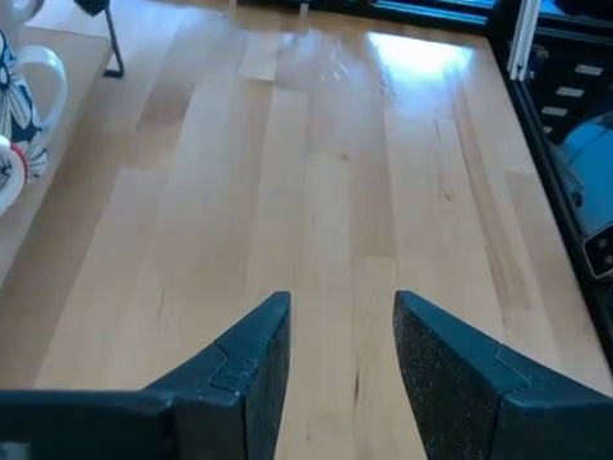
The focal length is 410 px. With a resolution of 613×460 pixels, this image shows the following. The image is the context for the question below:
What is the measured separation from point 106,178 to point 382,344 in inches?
12.06

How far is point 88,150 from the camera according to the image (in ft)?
1.393

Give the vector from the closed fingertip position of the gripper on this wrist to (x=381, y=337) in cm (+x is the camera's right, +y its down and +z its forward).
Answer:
(5.5, 7.2, 24.4)

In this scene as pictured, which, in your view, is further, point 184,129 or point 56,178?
point 184,129

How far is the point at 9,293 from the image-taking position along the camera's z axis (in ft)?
1.076

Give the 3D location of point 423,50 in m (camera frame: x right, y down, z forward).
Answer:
(0.176, -0.270, 0.624)

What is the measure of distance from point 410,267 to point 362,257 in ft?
0.157

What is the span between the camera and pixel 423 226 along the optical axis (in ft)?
1.410

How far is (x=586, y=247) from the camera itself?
0.421 meters

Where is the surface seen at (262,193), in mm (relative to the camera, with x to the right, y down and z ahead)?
(-45, -37, 424)

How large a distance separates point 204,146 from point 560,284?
39.5 cm

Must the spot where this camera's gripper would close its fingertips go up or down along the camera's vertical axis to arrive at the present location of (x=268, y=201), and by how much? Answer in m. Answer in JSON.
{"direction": "up", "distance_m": 0.049}

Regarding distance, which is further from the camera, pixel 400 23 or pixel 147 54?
pixel 400 23

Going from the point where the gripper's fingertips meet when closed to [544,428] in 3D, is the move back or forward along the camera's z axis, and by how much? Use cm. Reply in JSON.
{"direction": "back", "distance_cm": 6.0}

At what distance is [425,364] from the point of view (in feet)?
0.274

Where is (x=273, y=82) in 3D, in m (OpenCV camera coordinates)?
(-0.042, -0.188, 0.529)

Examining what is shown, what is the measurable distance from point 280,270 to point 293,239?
36 mm

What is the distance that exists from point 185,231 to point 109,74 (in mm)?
251

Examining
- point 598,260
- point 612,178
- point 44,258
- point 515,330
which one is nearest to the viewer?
point 44,258

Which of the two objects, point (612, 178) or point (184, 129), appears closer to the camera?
point (184, 129)

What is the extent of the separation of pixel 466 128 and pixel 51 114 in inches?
18.14

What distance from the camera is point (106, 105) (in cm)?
46.5

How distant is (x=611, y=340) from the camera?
0.383 m

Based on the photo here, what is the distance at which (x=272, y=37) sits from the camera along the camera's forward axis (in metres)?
0.585

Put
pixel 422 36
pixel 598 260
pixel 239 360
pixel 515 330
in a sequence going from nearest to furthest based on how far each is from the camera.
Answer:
pixel 239 360
pixel 515 330
pixel 598 260
pixel 422 36

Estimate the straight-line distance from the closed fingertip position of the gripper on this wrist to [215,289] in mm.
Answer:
263

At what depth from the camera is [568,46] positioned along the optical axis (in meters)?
0.667
